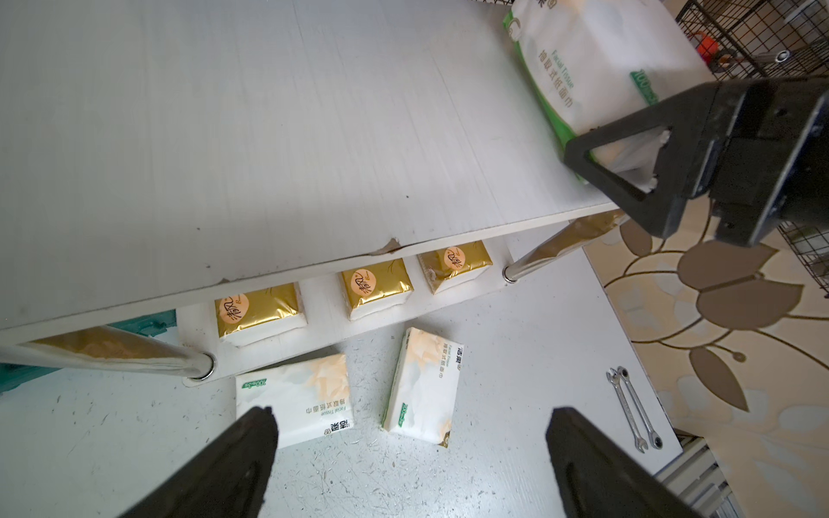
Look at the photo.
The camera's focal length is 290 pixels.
Query: Does the end effector need a leftward or rightward shift to align with the white tissue pack near 424,387?
Result: Right.
Query: how far in front of the tool tip is the white tissue pack near 424,387, along the approach
Use cm. Round it.
Result: Around 22 cm.
